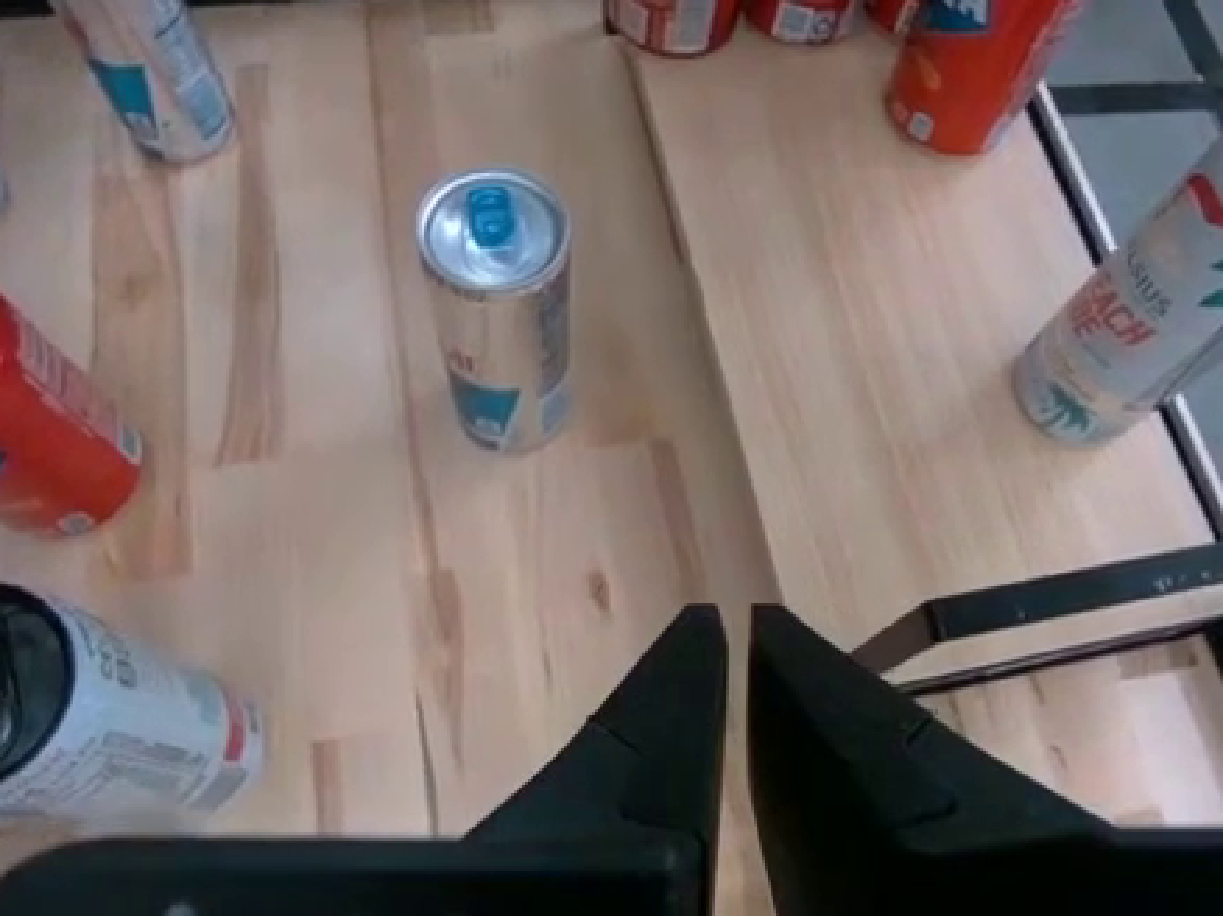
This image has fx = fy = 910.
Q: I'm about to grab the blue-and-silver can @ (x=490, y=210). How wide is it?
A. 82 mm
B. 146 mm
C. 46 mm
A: C.
